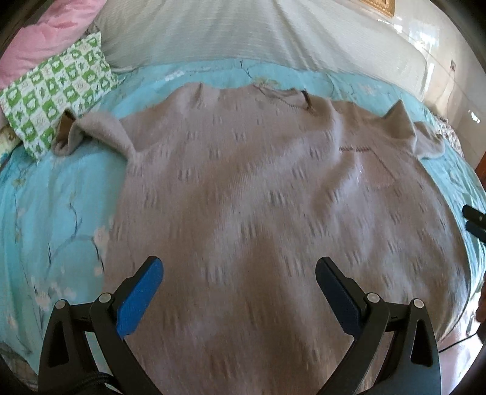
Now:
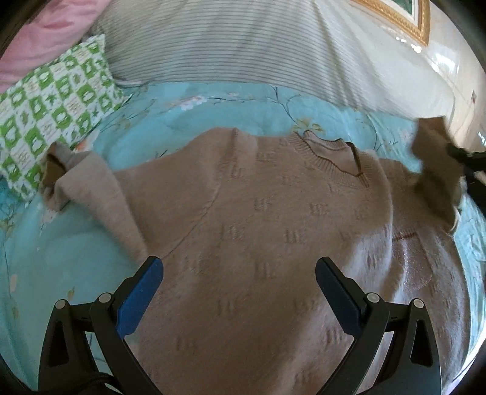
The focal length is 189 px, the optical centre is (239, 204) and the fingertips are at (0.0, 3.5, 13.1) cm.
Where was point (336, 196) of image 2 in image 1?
[282, 117]
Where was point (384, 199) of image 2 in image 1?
[328, 120]
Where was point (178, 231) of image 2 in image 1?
[158, 139]
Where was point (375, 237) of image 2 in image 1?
[316, 137]
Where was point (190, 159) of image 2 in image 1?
[168, 102]
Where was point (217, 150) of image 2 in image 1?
[187, 95]
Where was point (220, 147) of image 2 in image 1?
[190, 93]
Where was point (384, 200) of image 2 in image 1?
[328, 120]
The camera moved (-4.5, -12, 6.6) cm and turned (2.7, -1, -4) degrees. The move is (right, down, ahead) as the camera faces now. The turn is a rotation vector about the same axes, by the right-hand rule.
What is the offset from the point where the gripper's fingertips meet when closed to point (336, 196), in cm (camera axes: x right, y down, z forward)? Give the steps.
Same point in image 1: (282, 117)
Lens distortion: too large to triangulate
Depth by eye ~ 23.4 cm
Right of the camera ~ 13.2 cm
Down from the camera ~ -1.1 cm
Offset = (right, down, depth) - fingertips = (13.2, -1.1, 23.4) - (0.0, 3.5, 13.1) = (13.2, -4.6, 10.3) cm
Between the fingers? no
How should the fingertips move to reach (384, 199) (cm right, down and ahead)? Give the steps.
Same point in image 1: (328, 120)
Lens distortion: too large to triangulate
Depth by eye ~ 23.0 cm
Right of the camera ~ 22.4 cm
Down from the camera ~ -0.7 cm
Offset = (right, down, depth) - fingertips = (22.4, -0.7, 23.0) - (0.0, 3.5, 13.1) = (22.4, -4.2, 9.9) cm
Between the fingers? no
